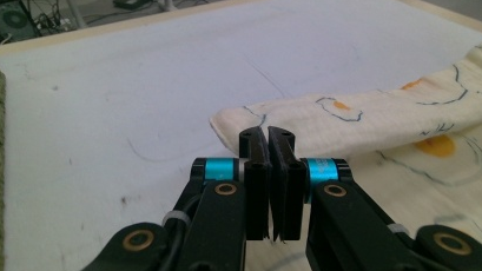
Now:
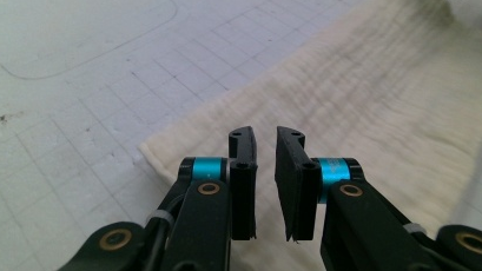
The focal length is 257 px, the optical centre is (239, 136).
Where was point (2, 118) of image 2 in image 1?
[123, 200]
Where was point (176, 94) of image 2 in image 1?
hidden
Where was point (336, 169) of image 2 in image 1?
on the gripper
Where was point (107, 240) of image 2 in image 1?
on the gripper
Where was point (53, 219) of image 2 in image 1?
out of view
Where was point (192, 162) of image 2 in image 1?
on the gripper
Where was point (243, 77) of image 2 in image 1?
hidden
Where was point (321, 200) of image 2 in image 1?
on the gripper
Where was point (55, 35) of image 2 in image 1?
[174, 116]
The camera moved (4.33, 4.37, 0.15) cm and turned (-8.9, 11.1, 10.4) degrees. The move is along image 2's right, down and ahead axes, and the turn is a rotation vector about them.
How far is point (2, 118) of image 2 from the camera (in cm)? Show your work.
In image 1: (123, 200)
Lens distortion: small
Corrected for the turn = (123, 200) rotated by (8.9, -11.1, -10.4) degrees = (74, 189)
Parallax in x = 74 - 2 = 72 px
Pixels from centre = 74 - 239 = -165 px
Depth = (focal length · move right - pixels from centre · move ahead) / parallax = (257 · 4.33 - (-165) · 0.15) / 72 = (1112.81 - (-24.75)) / 72 = 1137.56 / 72 = 15.8 cm
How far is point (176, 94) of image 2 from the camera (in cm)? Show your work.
In image 1: hidden, so can't triangulate
Estimated depth ≈ 17.6 cm
